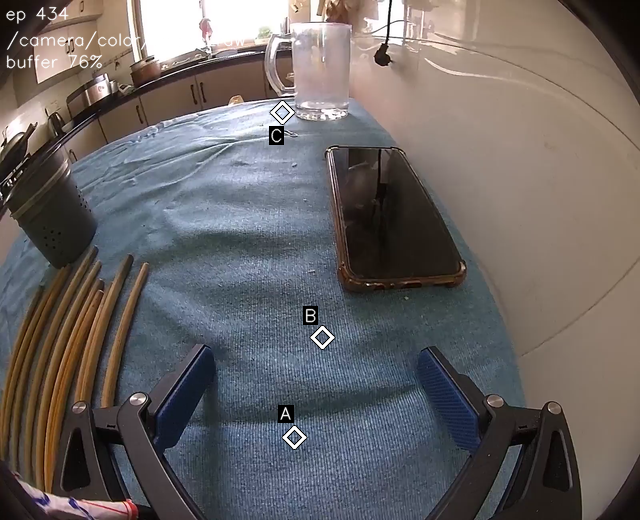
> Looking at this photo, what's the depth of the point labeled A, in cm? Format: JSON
{"result_cm": 9.3}
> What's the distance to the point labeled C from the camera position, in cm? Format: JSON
{"result_cm": 32.5}
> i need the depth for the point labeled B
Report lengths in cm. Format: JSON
{"result_cm": 12.3}
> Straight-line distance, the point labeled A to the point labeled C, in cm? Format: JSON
{"result_cm": 40.8}
